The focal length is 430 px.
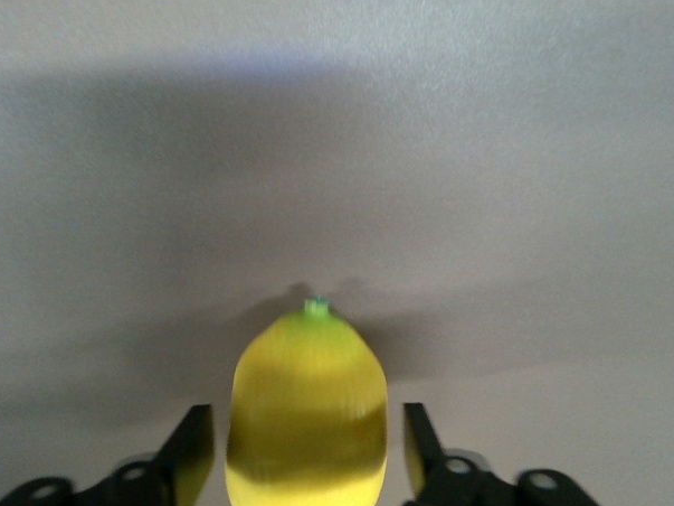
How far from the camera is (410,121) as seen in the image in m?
0.145

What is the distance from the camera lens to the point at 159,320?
0.550ft

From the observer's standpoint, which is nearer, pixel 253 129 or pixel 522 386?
pixel 253 129

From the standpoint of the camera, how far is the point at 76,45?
0.132 meters

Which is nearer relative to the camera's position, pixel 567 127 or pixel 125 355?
pixel 567 127

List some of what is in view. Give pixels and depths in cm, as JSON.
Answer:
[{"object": "lemon", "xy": [307, 420], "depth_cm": 12.7}]

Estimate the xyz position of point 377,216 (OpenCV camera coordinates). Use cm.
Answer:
(1.4, -1.3, 15.6)

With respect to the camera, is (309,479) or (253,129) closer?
(309,479)

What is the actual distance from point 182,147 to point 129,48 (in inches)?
1.27

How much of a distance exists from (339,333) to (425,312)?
0.039 m

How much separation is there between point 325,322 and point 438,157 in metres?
0.070

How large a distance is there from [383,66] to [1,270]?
15.4cm

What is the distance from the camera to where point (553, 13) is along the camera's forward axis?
13.5 centimetres

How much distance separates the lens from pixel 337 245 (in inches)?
6.29

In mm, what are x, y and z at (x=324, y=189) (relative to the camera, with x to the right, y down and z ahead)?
(-4, -22, 152)

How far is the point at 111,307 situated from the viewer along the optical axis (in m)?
0.165

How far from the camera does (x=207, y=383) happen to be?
17.9 cm

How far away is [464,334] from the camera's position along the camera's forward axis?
0.579 feet
